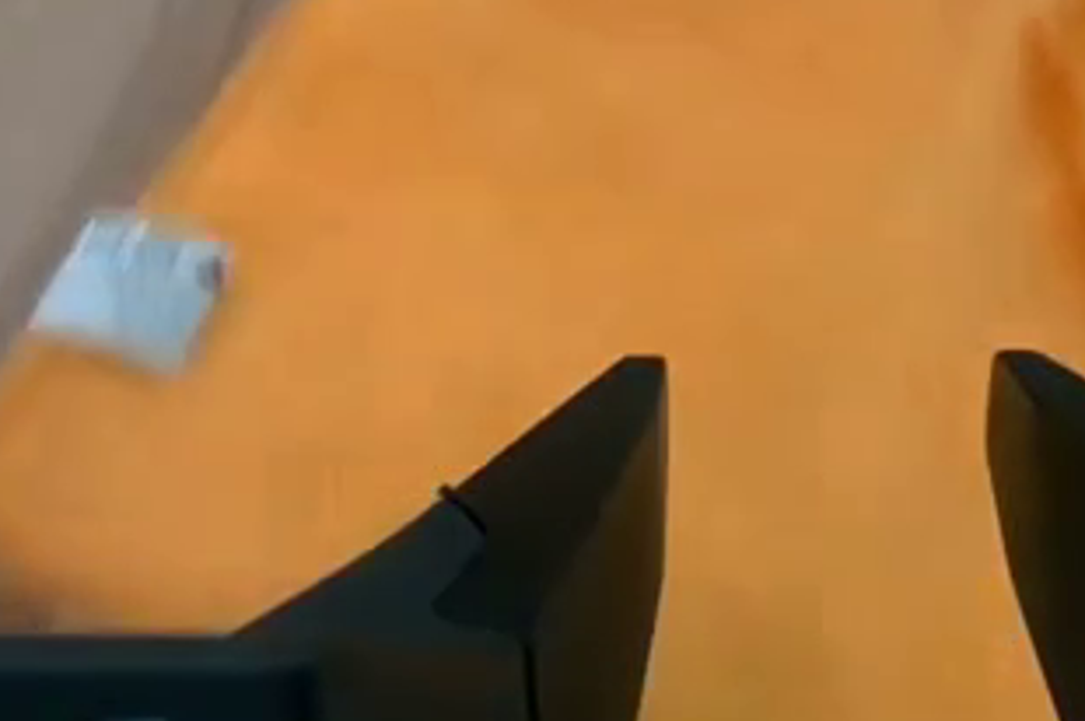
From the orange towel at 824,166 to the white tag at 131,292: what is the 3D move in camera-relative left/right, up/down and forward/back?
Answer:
10.6 cm to the left, 2.0 cm down, 5.5 cm back
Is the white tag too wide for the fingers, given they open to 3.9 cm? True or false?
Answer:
false
